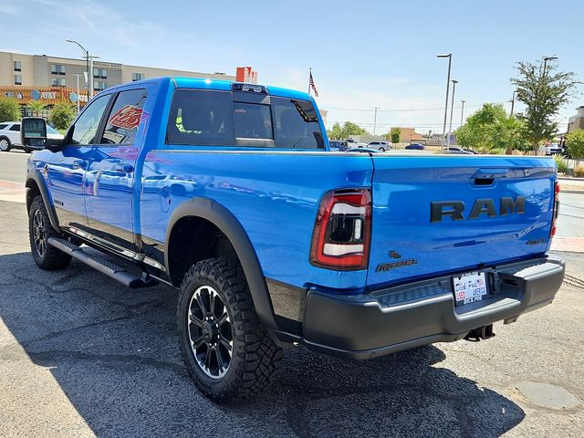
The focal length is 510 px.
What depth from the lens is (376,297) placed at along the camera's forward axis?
2.39m

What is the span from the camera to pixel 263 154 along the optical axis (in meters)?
2.73

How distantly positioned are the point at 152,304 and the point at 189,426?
219 centimetres

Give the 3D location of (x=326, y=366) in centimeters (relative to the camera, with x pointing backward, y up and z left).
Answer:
(-362, -106, -25)

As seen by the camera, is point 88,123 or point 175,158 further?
point 88,123

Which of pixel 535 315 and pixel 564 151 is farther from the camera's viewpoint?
pixel 564 151

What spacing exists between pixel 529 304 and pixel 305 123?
8.79 feet

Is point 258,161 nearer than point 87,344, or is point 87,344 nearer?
point 258,161

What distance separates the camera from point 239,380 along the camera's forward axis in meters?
2.84

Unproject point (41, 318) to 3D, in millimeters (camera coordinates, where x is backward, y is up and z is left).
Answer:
(-4371, -856, 2165)

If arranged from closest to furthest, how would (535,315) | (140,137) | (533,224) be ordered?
(533,224), (140,137), (535,315)

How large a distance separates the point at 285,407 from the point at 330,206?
1411mm

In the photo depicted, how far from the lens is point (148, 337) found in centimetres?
403

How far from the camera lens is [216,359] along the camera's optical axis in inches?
122

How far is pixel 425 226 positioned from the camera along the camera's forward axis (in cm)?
254

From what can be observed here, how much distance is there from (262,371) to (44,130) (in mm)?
4108

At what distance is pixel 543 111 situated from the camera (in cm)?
2773

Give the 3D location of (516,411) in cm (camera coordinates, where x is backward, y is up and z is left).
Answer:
(-308, -118, -137)

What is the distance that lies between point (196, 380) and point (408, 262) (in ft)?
5.05

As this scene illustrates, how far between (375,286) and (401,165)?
59 cm

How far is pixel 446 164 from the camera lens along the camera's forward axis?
261 centimetres

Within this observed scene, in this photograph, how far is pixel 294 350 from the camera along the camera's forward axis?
3.91 metres

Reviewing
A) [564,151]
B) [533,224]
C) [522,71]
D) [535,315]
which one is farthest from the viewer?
[564,151]
